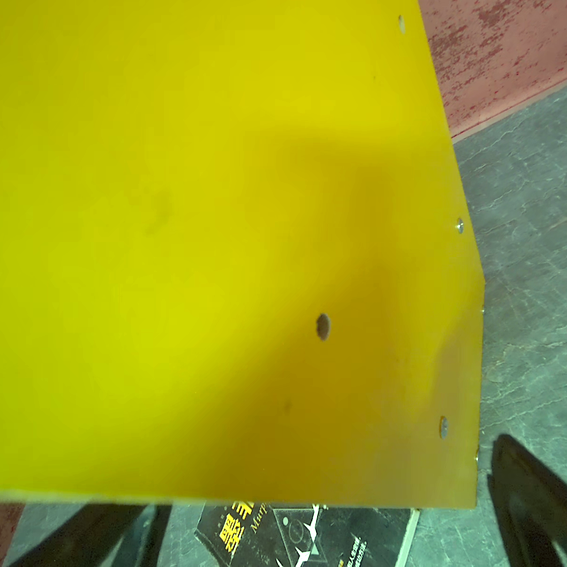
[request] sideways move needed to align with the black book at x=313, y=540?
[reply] 1.3 cm to the left
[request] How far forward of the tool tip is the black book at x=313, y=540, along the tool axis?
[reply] 9.4 cm
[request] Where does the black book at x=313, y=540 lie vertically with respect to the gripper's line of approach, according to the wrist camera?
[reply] 24.0 cm down
